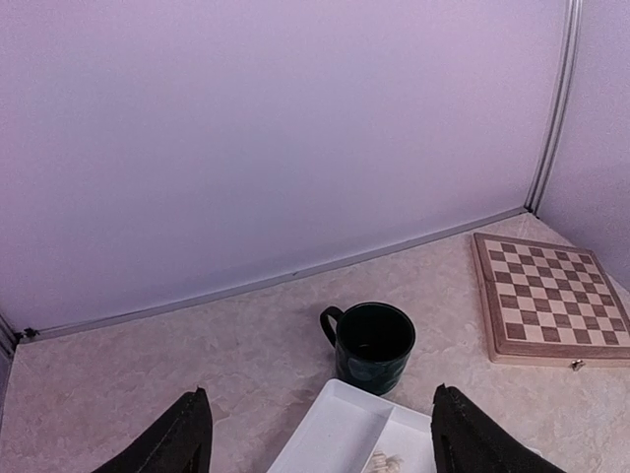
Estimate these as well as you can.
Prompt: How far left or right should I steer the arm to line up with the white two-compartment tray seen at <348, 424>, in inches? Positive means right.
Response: 1.5

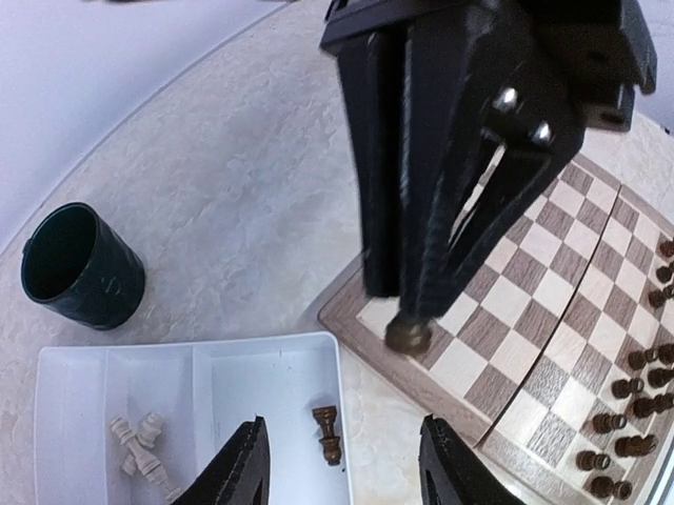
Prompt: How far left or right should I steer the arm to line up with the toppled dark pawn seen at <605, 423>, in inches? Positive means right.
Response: 7.3

